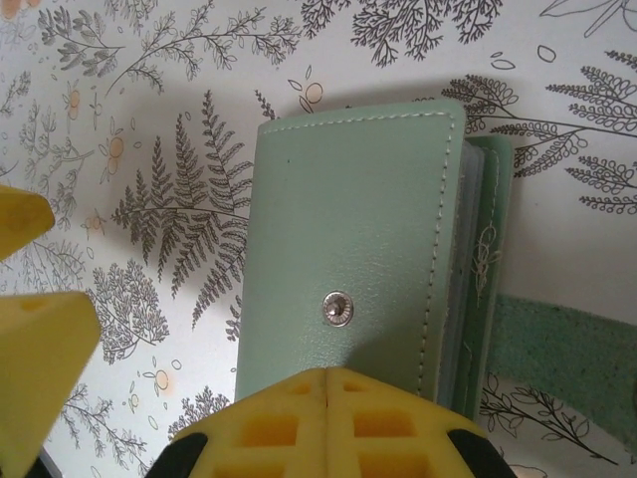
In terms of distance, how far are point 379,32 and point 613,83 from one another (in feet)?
0.22

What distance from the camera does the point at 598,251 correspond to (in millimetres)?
93

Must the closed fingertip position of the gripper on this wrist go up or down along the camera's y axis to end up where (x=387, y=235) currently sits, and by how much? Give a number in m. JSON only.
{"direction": "up", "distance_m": 0.036}

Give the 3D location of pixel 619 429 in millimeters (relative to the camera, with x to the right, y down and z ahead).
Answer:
(69, 44, 89)

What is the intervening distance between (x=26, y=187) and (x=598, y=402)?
328 millimetres

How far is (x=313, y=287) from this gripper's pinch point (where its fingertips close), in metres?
0.03

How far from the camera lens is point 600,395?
90 mm

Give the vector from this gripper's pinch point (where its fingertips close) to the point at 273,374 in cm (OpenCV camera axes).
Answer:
(-1.5, 0.3, 1.6)

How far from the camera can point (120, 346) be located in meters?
0.20

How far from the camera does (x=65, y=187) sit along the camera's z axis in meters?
0.23

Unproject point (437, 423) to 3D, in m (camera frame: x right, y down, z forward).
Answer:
(0.020, 0.031, 0.065)

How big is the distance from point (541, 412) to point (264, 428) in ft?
0.24

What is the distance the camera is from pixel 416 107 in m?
0.09

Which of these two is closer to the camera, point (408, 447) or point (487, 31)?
point (408, 447)

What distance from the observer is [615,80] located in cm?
9.2

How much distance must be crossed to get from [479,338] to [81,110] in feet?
0.80

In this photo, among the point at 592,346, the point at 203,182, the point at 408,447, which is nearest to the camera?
the point at 408,447

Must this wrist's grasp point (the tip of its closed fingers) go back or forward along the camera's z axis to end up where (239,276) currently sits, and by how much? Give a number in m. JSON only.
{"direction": "forward", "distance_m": 0.062}

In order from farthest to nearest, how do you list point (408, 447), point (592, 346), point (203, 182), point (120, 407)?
point (120, 407) → point (203, 182) → point (592, 346) → point (408, 447)

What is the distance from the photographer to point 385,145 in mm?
94

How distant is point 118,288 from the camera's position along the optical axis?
0.20 metres

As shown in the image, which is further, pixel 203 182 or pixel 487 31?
pixel 203 182

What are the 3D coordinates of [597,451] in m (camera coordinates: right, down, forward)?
(0.066, 0.051, 0.092)

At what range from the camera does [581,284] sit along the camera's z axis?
94 millimetres

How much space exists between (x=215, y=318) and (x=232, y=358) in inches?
0.72

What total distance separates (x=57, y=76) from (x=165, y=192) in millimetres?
139
